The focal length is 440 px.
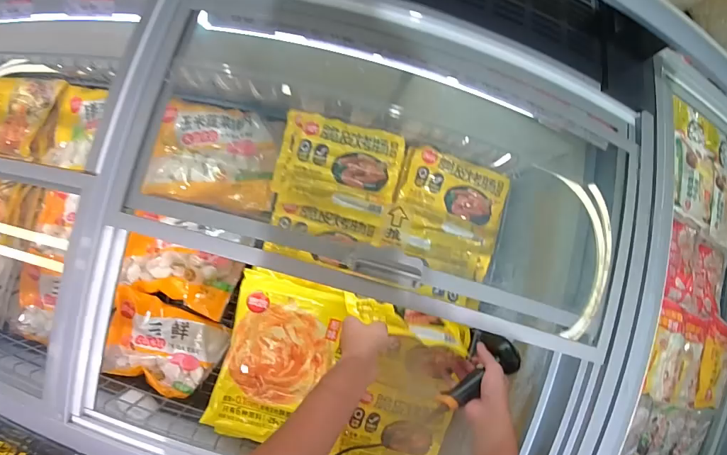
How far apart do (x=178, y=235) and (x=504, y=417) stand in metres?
0.47

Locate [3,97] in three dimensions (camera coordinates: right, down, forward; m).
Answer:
(-0.834, -0.356, 0.746)

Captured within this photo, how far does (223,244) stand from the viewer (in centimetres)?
48.3

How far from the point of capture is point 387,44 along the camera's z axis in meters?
0.57

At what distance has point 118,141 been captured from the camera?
1.559ft

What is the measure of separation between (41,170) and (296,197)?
0.45 meters

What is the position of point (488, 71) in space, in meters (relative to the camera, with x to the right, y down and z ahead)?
(0.185, -0.225, 0.579)

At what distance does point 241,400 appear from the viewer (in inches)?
26.65

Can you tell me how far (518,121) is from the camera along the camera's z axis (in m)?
0.78

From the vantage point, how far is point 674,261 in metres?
1.00

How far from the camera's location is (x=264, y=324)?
71.7 centimetres

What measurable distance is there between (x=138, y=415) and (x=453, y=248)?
26.92 inches

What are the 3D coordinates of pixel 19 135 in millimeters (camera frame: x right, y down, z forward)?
(-771, -246, 754)

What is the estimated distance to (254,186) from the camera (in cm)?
87.7

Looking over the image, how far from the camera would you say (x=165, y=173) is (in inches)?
32.73
